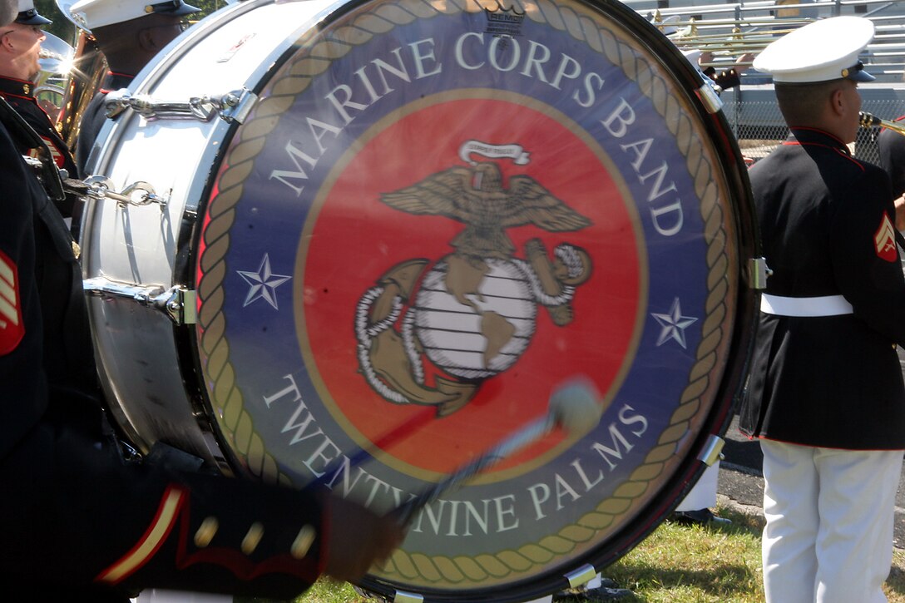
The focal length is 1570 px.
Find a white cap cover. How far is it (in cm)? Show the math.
Location: (819, 51)
Edges: (754, 67), (872, 38)
Size in the image = √((872 − 754)² + (67 − 38)²) = 122 px
True size ≈ 26.1 cm
Depth = focal length × true size / size in the image = 1570 × 26.1 / 122 = 335.9 cm
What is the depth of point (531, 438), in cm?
226.1
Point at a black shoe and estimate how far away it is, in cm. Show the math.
Location: (698, 518)
Edges: (669, 516), (731, 520)
Size in the image = √((731 − 669)² + (520 − 516)²) = 62 px
True size ≈ 17.4 cm
Depth = focal length × true size / size in the image = 1570 × 17.4 / 62 = 440.6 cm
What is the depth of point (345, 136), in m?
2.11
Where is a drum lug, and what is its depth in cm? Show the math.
Location: (185, 108)
Edges: (105, 106), (249, 106)
Size in the image = 249 − 105 = 144 px
True size ≈ 19.4 cm
Depth = focal length × true size / size in the image = 1570 × 19.4 / 144 = 211.5 cm
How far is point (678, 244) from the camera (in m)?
2.44
